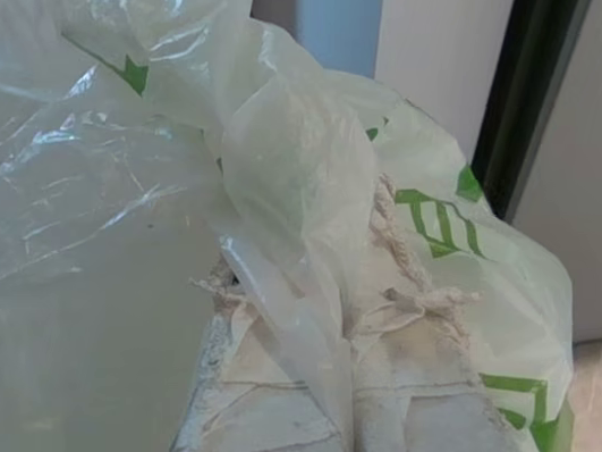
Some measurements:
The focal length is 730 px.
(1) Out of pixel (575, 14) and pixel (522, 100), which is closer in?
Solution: pixel (575, 14)
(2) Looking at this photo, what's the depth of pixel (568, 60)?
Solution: ~50.2 cm
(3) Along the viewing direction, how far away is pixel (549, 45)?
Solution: ~50.6 cm
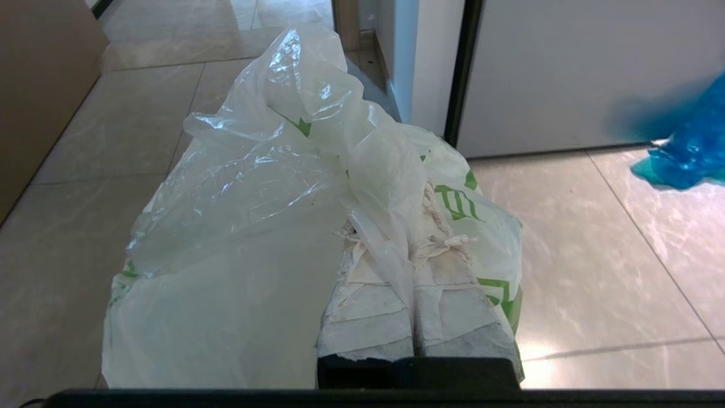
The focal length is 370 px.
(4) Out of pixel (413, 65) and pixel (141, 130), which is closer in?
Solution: pixel (413, 65)
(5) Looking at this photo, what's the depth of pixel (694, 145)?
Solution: ~94.4 cm
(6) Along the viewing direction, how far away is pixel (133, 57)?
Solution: ~150.0 cm
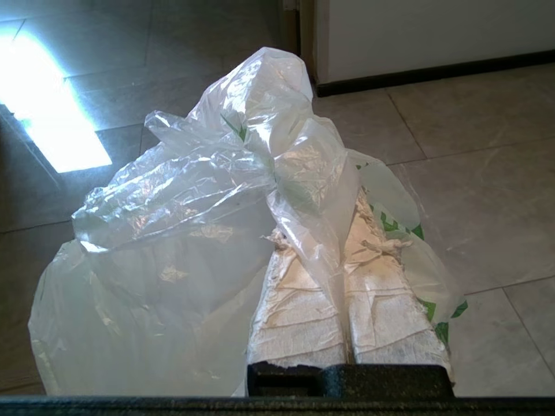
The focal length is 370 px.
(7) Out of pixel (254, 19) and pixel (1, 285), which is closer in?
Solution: pixel (1, 285)
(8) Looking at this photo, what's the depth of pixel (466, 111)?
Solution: ~115.4 cm
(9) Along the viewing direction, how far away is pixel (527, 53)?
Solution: ~126.4 cm
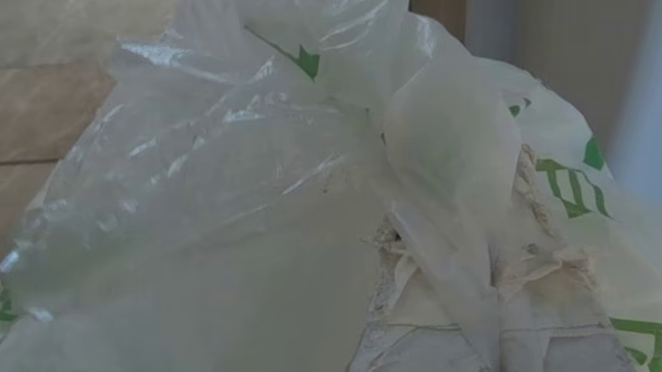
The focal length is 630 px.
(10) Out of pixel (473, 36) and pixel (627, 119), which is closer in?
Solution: pixel (627, 119)
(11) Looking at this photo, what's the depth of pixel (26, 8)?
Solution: ~140.5 cm
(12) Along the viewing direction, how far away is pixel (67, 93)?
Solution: ~120.5 cm
